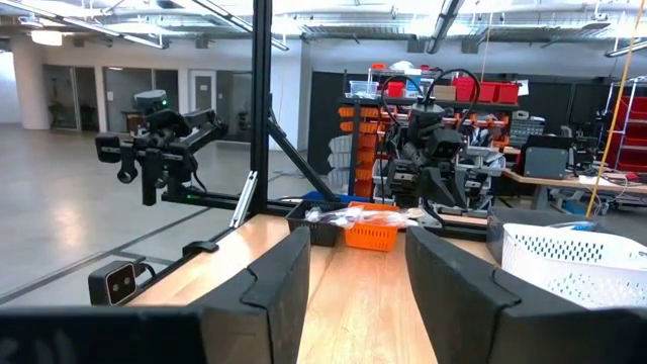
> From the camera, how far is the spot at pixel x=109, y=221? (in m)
Approximately 2.910 m
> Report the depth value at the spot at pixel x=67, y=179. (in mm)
Approximately 4086 mm
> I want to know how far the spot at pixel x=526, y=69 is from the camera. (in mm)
Approximately 4470 mm
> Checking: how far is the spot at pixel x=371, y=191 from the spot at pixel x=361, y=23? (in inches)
Approximately 110.2 in
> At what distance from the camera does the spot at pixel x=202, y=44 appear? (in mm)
Approximately 4979 mm
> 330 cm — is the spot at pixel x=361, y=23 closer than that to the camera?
Nope
